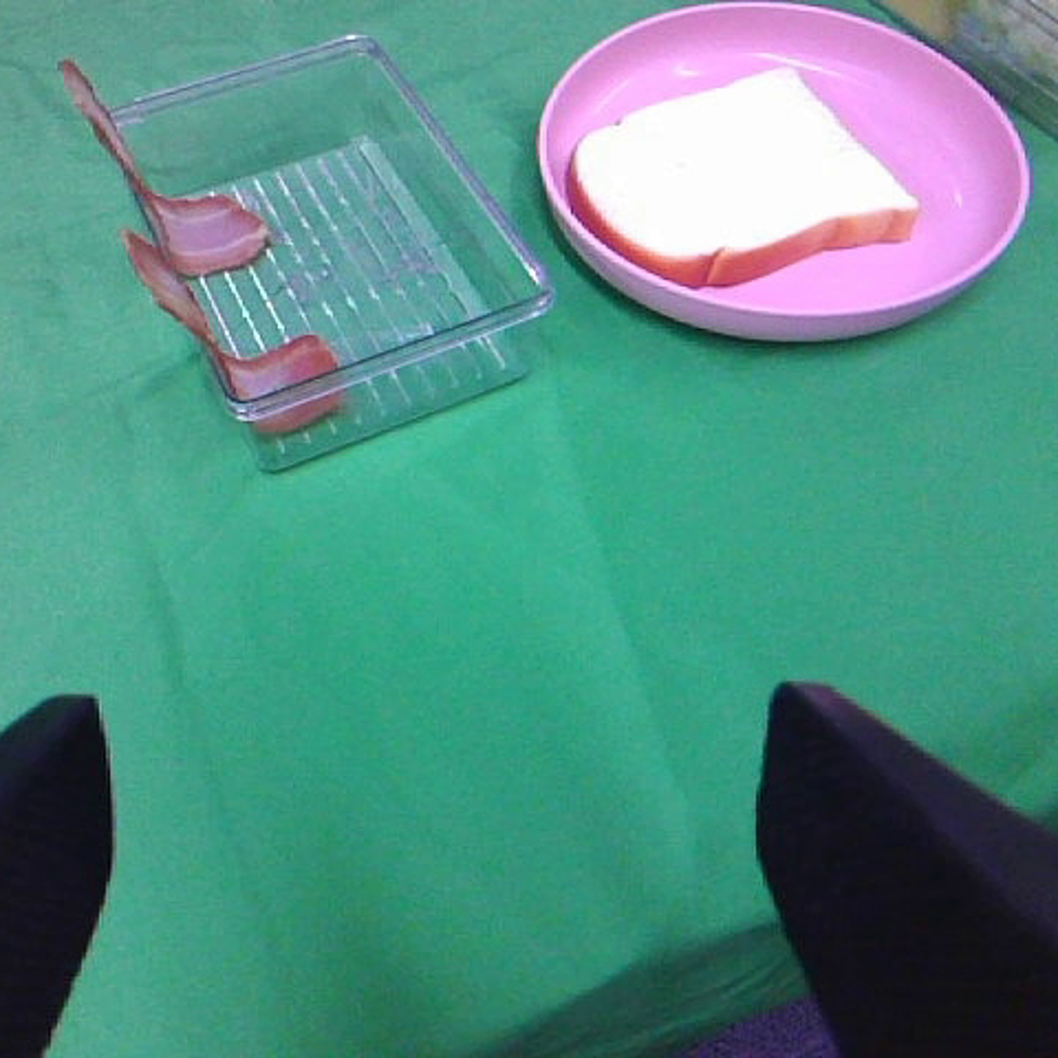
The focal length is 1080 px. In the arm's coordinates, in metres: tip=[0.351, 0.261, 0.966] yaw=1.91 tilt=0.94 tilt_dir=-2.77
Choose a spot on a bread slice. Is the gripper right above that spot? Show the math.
Bread slice: at (721, 186)
Going straight down, the gripper lands at: (440, 1029)
Gap right in the image: about 0.122 m
Gap up in the image: about 0.326 m
Image right, in the arm's axes = (cos(yaw), sin(yaw)) = (cos(1.91), sin(1.91)) = (-0.333, 0.943)
Image up, in the arm's axes = (-sin(yaw), cos(yaw)) = (-0.943, -0.333)
Move = gap right * image right + gap up * image up = 0.122 * (-0.333, 0.943) + 0.326 * (-0.943, -0.333) = (-0.348, 0.006) m
Target = tip + move = (0.351, 0.261) + (-0.348, 0.006) = (0.003, 0.267) m
Length of the move = sqrt((-0.348)^2 + 0.006^2) = 0.348 m
Lined up (within 0.02 m)? 0.348 >= 0.02, so no
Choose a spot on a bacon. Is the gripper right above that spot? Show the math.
Bacon: at (305, 358)
Going straight down, the gripper lands at: (440, 1029)
Gap right in the image: about -0.056 m
Gap up in the image: about 0.250 m
Image right, in the arm's axes = (cos(yaw), sin(yaw)) = (cos(1.91), sin(1.91)) = (-0.333, 0.943)
Image up, in the arm's axes = (-sin(yaw), cos(yaw)) = (-0.943, -0.333)
Move = gap right * image right + gap up * image up = -0.056 * (-0.333, 0.943) + 0.250 * (-0.943, -0.333) = (-0.217, -0.136) m
Target = tip + move = (0.351, 0.261) + (-0.217, -0.136) = (0.134, 0.125) m
Length of the move = sqrt((-0.217)^2 + (-0.136)^2) = 0.256 m
Lined up (within 0.02 m)? 0.256 >= 0.02, so no
